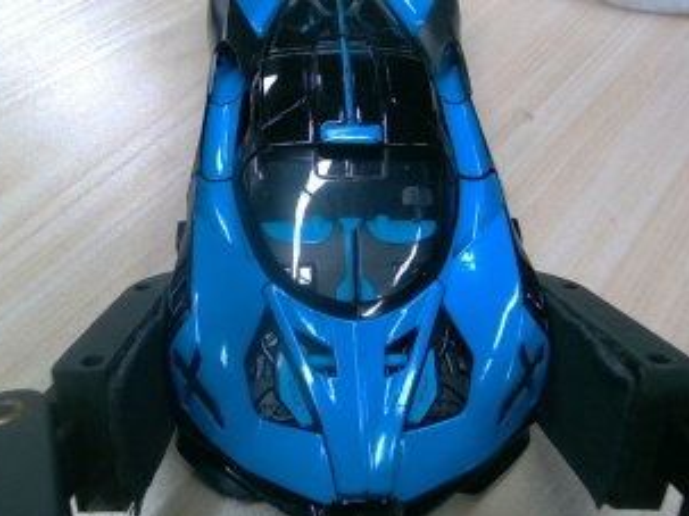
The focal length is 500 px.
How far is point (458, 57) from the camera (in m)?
0.107
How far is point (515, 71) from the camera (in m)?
0.156
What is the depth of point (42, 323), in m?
0.111
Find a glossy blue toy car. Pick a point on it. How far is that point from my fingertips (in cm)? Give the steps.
Where the fingertips would meet: at (344, 305), depth ≈ 11.4 cm
Glossy blue toy car: at (360, 351), depth ≈ 7.5 cm
Ahead = object depth − fingertip depth = 7.5 − 11.4 = -3.9 cm
Right of the fingertips ≈ -0.1 cm
Down from the fingertips ≈ 0.4 cm
Total distance = √(ahead² + right² + down²) = √((-3.9)² + (-0.1)² + 0.4²) = 3.9 cm
